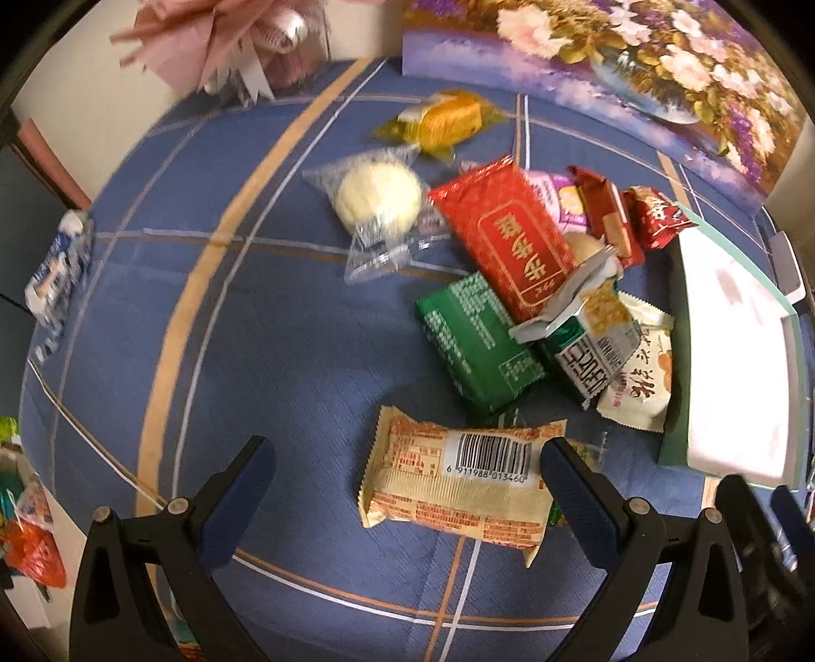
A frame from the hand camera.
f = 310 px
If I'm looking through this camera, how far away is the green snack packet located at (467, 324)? Approximately 6.3 inches
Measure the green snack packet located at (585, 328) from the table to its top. Approximately 2.5 inches
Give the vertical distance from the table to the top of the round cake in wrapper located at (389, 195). Approximately 1.5 inches
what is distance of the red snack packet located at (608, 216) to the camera Approximately 6.5 inches
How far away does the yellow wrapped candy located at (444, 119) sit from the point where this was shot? Approximately 7.9 inches
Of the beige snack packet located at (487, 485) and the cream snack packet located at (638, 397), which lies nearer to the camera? The beige snack packet
